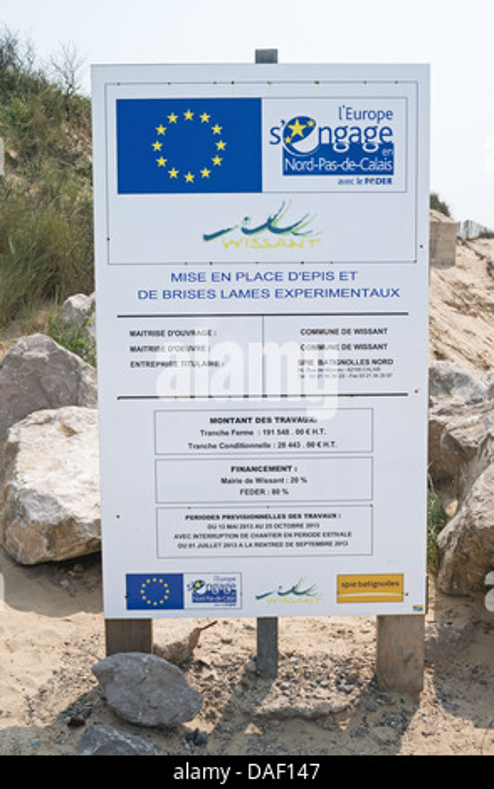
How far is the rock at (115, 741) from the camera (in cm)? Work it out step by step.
Edge pixels: (77, 752), (163, 752)
Real span ≈ 32.9 cm
Span in pixels = 163 - 77 = 86 px
Focal length ≈ 790 px
Depth = focal length * real span / span in pixels = 790 * 32.9 / 86 = 302.2 cm
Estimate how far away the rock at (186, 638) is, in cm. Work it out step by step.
Edge pixels: (153, 623), (216, 623)
Real span ≈ 29.8 cm
Span in pixels = 216 - 153 = 63 px
Depth = focal length * real span / span in pixels = 790 * 29.8 / 63 = 373.7 cm
